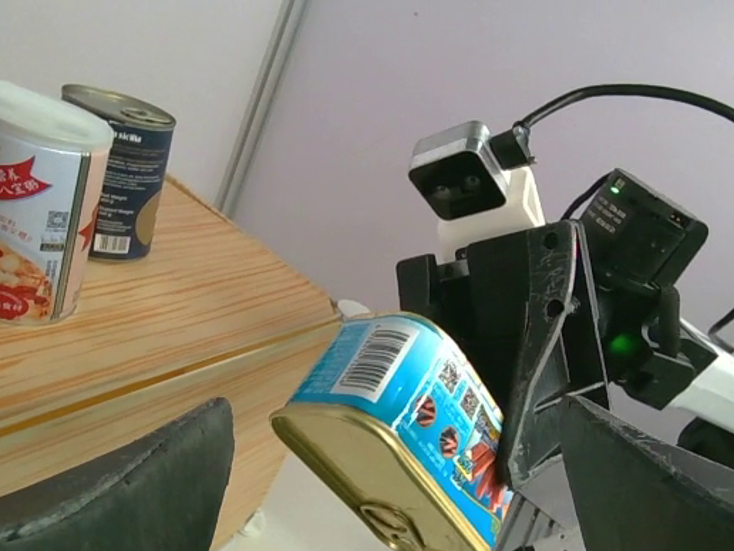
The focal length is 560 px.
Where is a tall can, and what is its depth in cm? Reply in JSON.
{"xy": [36, 150], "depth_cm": 27.6}
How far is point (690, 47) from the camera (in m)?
0.679
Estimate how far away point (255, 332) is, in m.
0.420
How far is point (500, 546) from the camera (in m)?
0.823
